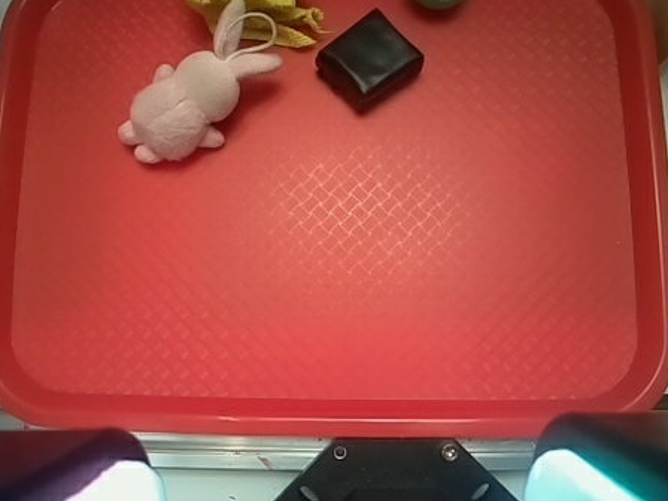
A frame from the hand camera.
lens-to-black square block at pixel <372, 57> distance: 29 cm
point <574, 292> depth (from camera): 29 cm
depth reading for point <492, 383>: 28 cm
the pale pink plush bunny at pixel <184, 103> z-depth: 27 cm
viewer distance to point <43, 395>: 28 cm
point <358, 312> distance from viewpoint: 28 cm
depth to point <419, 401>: 28 cm
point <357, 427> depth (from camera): 26 cm
